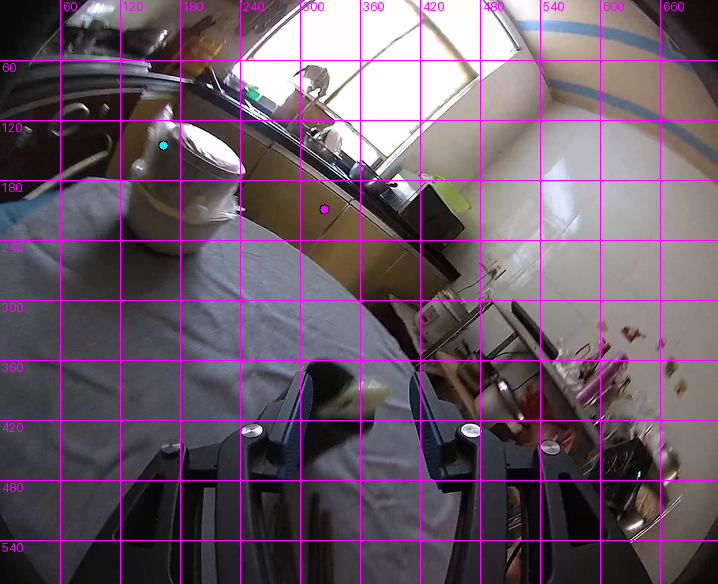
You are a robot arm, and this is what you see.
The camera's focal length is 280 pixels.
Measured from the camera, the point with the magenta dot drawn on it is 1117 millimeters away.
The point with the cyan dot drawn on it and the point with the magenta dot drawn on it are 923 millimeters apart.
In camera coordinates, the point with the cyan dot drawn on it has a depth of 227 millimeters.
